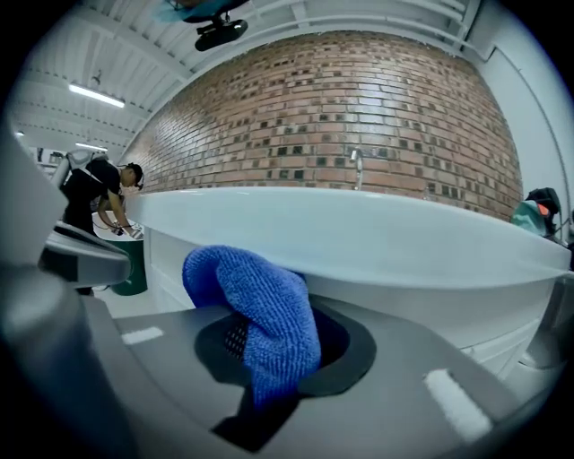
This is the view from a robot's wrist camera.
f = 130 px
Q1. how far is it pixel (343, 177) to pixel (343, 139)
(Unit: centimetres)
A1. about 17.8 cm

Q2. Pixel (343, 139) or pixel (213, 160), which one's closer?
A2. pixel (343, 139)

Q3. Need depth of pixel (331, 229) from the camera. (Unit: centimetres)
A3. about 6.6 cm

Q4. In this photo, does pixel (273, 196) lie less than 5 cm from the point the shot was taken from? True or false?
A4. false

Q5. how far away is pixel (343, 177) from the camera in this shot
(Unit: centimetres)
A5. about 51.9 cm

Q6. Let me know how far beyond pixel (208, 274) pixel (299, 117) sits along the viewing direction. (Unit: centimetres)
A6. about 48.7 cm

